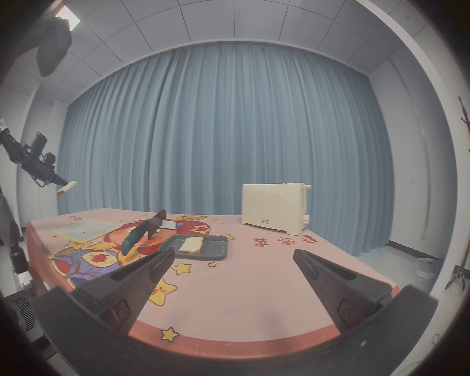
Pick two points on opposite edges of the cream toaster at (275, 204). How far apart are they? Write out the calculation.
Physical size ≈ 15.0 cm
Edges: (275, 229), (276, 183)
Size in pixels = √((276 − 275)² + (229 − 183)²) = 46 px
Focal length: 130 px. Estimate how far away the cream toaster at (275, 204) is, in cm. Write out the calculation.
Distance = focal length × physical size / size in pixels = 130 × 15.0 / 46 = 42.4 cm
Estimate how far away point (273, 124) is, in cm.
112.7
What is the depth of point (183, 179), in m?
1.18
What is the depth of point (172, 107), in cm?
115.2
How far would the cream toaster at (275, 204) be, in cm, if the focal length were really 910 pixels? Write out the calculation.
Distance = focal length × physical size / size in pixels = 910 × 15.0 / 46 = 296.7 cm
